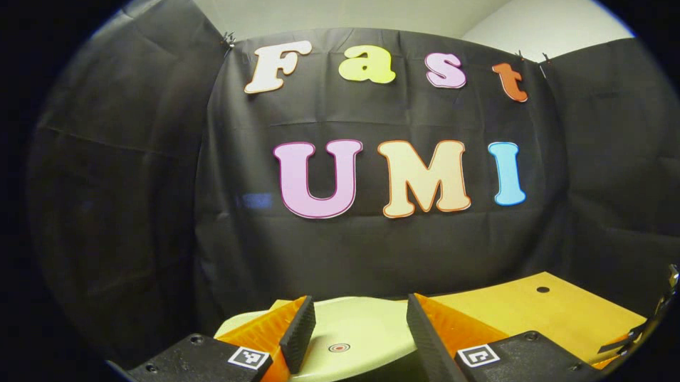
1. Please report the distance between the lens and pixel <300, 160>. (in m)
Approx. 0.741 m.
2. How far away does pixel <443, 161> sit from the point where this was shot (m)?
Approx. 0.724 m.
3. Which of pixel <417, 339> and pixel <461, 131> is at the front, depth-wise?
Pixel <417, 339>.
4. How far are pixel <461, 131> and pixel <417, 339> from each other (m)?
Approx. 0.828 m.
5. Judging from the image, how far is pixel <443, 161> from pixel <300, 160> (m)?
Approx. 0.495 m.
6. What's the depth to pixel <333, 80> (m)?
Approx. 0.734 m.
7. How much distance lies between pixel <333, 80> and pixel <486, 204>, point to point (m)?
Approx. 0.768 m.
